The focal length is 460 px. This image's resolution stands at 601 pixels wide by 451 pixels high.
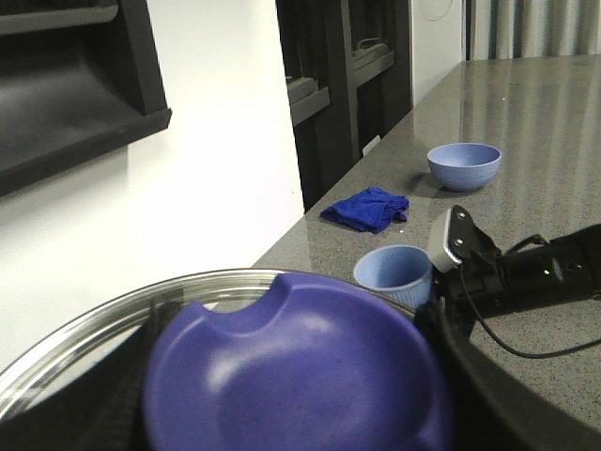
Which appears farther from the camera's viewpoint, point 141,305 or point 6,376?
point 141,305

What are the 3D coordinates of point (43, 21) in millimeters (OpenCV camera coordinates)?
(-208, -150, 379)

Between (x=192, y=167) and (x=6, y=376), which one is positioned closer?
(x=6, y=376)

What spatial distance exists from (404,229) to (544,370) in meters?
0.371

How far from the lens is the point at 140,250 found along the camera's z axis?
574mm

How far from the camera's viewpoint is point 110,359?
0.281 ft

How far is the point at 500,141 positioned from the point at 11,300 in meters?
1.159

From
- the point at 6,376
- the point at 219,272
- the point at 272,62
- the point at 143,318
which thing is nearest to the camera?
the point at 6,376

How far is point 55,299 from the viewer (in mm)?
476

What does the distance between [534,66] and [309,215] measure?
1660 mm

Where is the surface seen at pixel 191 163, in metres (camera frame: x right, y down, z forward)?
(-0.153, -0.059, 0.644)

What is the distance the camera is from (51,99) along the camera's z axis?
0.421 metres

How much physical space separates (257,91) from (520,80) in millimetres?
1486

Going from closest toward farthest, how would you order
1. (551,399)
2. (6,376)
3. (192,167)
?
(6,376) → (551,399) → (192,167)

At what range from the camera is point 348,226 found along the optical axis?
90.0 centimetres

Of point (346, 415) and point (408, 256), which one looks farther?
point (408, 256)

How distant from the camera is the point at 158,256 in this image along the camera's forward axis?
0.603m

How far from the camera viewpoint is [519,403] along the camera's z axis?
75 mm

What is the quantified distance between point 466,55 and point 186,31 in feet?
7.331

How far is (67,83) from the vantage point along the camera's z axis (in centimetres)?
43.9

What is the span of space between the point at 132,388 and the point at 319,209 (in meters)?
0.916

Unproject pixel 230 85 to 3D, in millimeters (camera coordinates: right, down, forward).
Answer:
(-107, -185, 708)

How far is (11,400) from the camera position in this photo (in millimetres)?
163
